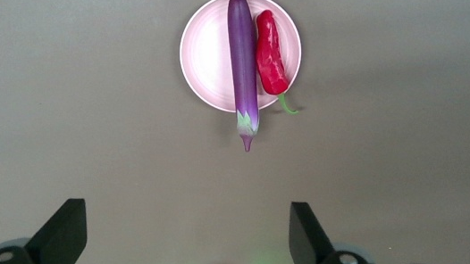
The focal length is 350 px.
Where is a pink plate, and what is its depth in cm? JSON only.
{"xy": [204, 47], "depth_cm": 58.7}
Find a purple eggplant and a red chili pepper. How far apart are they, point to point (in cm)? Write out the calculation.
Purple eggplant: pixel (239, 21), depth ≈ 53.0 cm
Red chili pepper: pixel (270, 63), depth ≈ 54.3 cm
Offset across the image ≈ 8.0 cm
Depth offset = 54.3 - 53.0 = 1.3 cm
Total distance = √(offset across the image² + depth offset²) = √(8.0² + 1.3²) = 8.1 cm
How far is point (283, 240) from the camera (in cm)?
67.6
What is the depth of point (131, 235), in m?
0.689
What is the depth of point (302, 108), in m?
0.611
